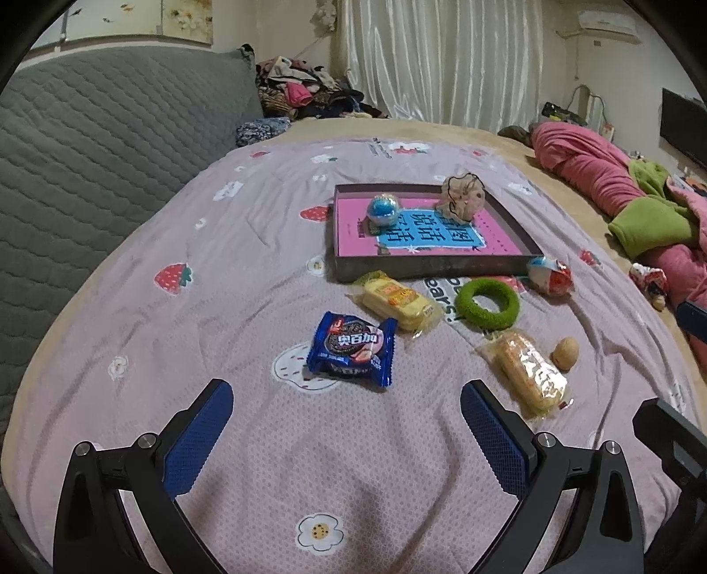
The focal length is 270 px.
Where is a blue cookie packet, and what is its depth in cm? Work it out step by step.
Pixel: (349, 347)
Endpoints: (312, 345), (393, 353)
Apparent size = √((393 − 312)² + (353 − 345)²) = 81 px
Real size ≈ 7.2 cm
Distance = focal length × real size / apparent size = 270 × 7.2 / 81 = 24.0 cm
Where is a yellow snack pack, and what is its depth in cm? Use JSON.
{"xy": [376, 292], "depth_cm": 28.5}
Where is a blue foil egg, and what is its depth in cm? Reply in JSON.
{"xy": [384, 210], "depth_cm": 38.4}
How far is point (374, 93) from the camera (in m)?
1.929
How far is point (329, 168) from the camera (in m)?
0.601
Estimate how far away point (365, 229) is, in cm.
41.6
